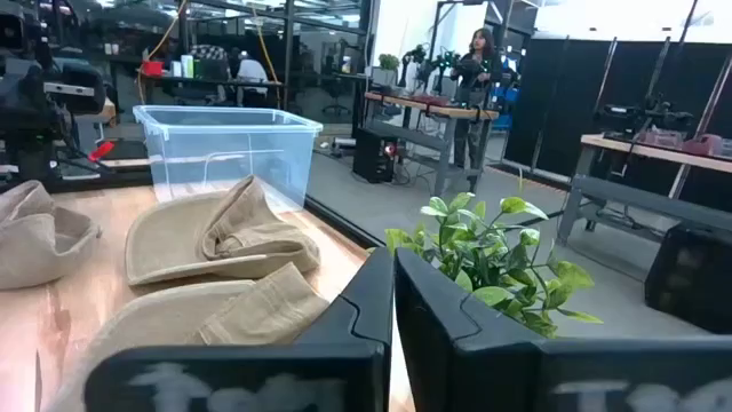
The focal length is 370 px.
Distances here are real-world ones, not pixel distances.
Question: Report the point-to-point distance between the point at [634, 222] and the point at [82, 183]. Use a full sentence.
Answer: The point at [634, 222] and the point at [82, 183] are 3.14 m apart.

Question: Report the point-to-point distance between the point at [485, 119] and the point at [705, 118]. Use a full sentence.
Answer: The point at [485, 119] and the point at [705, 118] are 2.12 m apart.

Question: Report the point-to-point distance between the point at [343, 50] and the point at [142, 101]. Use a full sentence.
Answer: The point at [343, 50] and the point at [142, 101] are 2.55 m apart.

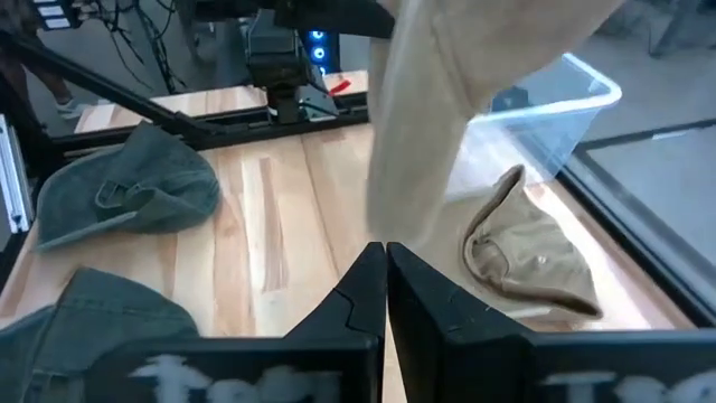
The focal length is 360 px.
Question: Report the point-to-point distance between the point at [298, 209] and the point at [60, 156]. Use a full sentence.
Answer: The point at [298, 209] and the point at [60, 156] are 0.38 m apart.

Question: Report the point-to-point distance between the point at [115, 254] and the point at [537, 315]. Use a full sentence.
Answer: The point at [115, 254] and the point at [537, 315] are 0.49 m apart.

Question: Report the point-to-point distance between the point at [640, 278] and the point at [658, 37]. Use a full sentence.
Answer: The point at [640, 278] and the point at [658, 37] are 3.43 m apart.

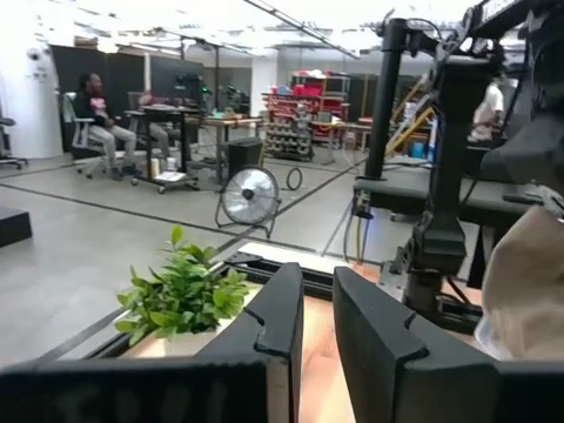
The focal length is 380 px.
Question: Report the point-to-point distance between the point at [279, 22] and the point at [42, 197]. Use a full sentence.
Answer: The point at [279, 22] and the point at [42, 197] are 3.51 m apart.

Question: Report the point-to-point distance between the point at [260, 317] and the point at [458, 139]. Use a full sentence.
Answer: The point at [260, 317] and the point at [458, 139] are 0.56 m apart.

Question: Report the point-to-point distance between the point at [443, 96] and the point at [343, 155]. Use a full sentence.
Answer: The point at [443, 96] and the point at [343, 155] are 5.15 m apart.

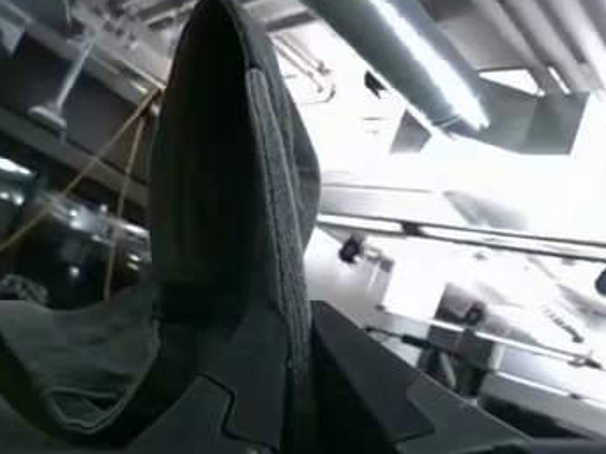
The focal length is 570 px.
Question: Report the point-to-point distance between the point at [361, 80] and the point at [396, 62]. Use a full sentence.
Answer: The point at [361, 80] and the point at [396, 62] are 1.32 m apart.

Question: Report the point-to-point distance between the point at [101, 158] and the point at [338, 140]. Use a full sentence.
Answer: The point at [101, 158] and the point at [338, 140] are 2.15 m apart.

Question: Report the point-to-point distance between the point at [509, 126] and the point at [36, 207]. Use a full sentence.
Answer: The point at [509, 126] and the point at [36, 207] are 3.76 m apart.

